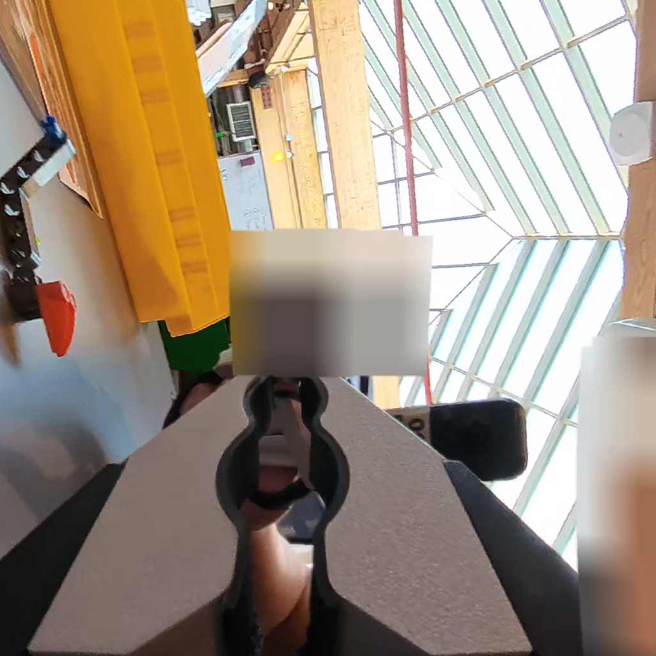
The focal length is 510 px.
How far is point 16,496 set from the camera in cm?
12.3

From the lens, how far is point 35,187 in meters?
0.185

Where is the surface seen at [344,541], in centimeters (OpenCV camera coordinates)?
(0.2, 3.4, 7.5)

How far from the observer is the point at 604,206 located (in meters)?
5.290

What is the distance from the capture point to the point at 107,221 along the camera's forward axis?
441 mm

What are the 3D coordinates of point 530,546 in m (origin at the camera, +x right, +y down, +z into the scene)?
(0.031, 0.034, 0.076)

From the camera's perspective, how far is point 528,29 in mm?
5551

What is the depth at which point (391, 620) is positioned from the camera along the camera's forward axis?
0.207 feet

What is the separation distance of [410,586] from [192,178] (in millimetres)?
455

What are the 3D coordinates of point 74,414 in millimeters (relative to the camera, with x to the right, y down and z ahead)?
(-102, 36, 195)

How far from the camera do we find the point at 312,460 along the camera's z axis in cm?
10.9

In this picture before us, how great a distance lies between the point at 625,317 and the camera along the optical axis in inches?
113.71

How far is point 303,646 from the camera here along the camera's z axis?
0.377m
